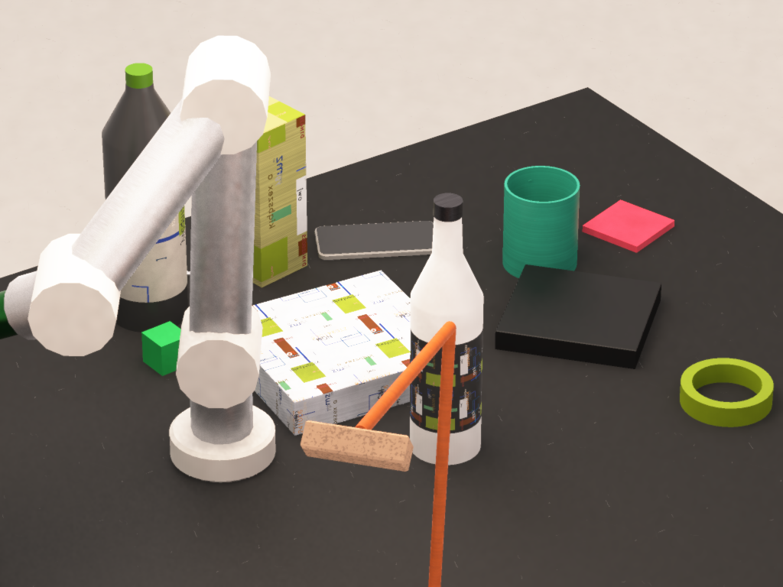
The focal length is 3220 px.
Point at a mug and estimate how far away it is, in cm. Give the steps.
Pixel: (540, 219)
Edges: (540, 265), (542, 165)
Size in the image = sqrt((542 - 540)^2 + (265 - 165)^2) = 100 px
Physical size ≈ 12.1 cm
Depth = focal length * physical size / size in the image = 3220 * 12.1 / 100 = 389.6 cm
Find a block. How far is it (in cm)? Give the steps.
Pixel: (161, 348)
Edges: (156, 371), (162, 324)
Size in the image = sqrt((162 - 156)^2 + (371 - 324)^2) = 47 px
Physical size ≈ 5.4 cm
Depth = focal length * physical size / size in the image = 3220 * 5.4 / 47 = 370.0 cm
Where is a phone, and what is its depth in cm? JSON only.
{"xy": [375, 240], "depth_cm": 378.9}
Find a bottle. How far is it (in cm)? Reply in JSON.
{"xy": [430, 310], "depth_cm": 331.4}
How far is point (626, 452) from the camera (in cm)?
342.8
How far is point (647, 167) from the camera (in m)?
3.957
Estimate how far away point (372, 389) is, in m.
3.475
